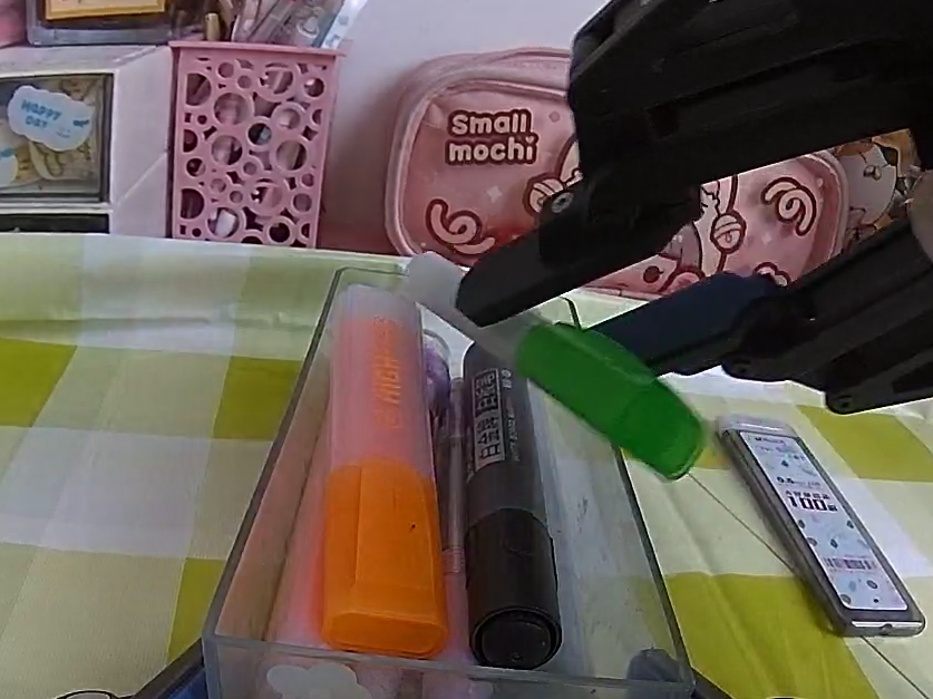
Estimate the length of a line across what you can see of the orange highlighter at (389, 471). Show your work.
Actual size ≈ 2.3 cm
Endpoints: (328, 471), (433, 471)
Size in pixels = 433 - 328 = 105 px
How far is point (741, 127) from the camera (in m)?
0.117
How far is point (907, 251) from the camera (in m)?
0.141
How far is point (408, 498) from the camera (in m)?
0.171
